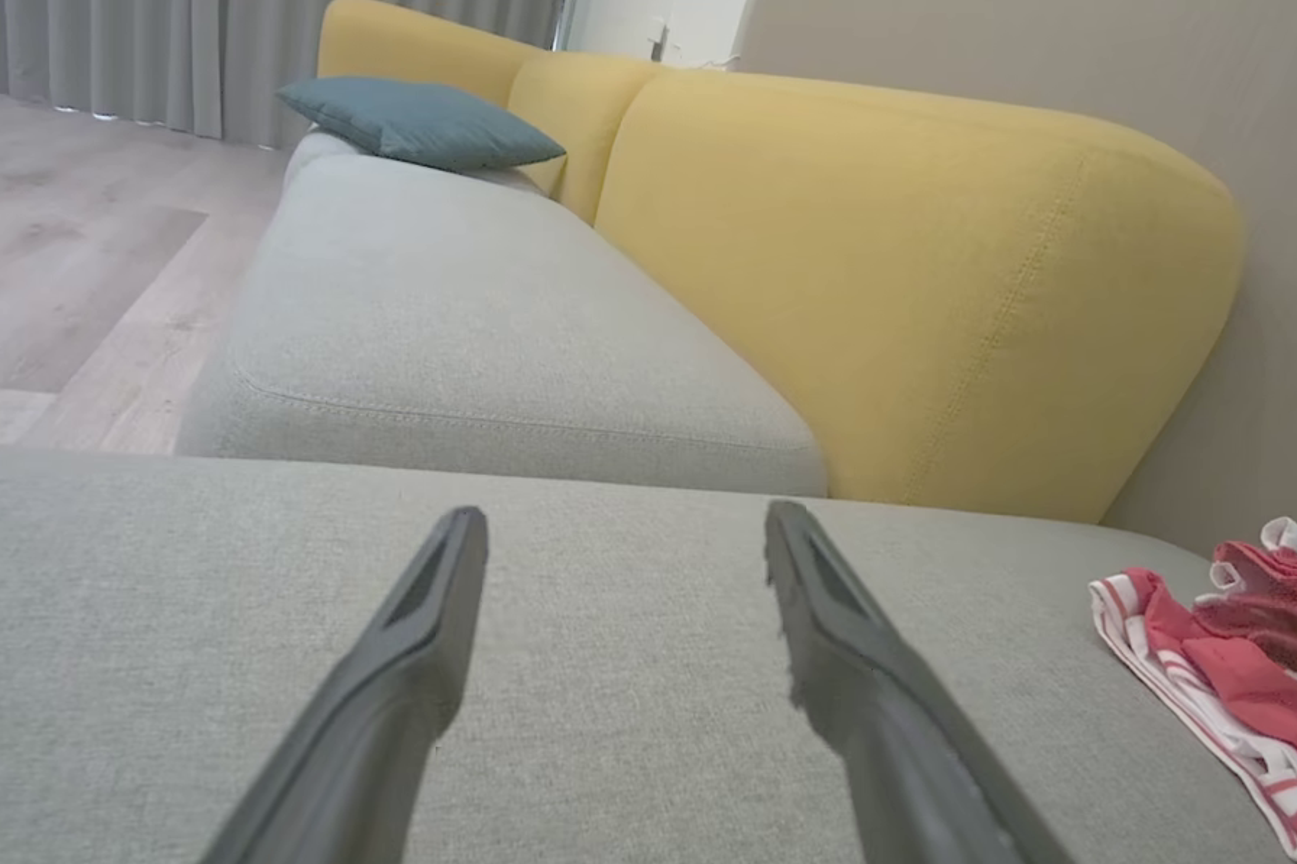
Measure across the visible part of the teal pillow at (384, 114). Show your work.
Physical size ≈ 64.9 cm
Endpoints: (278, 93), (563, 151)
Size in the image = √((563 − 278)² + (151 − 93)²) = 291 px
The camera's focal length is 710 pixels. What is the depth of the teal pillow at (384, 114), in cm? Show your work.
Depth = focal length × physical size ÷ size in the image = 710 × 64.9 ÷ 291 = 158.3 cm
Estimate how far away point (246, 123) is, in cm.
307.0
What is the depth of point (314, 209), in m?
0.915
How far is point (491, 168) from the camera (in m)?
1.626
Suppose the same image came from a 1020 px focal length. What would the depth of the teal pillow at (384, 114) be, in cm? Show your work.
Depth = focal length × physical size ÷ size in the image = 1020 × 64.9 ÷ 291 = 227.5 cm
